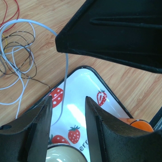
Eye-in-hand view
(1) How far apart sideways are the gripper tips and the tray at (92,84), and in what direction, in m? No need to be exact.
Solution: right by 0.06
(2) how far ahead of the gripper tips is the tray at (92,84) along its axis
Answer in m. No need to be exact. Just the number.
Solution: 0.17
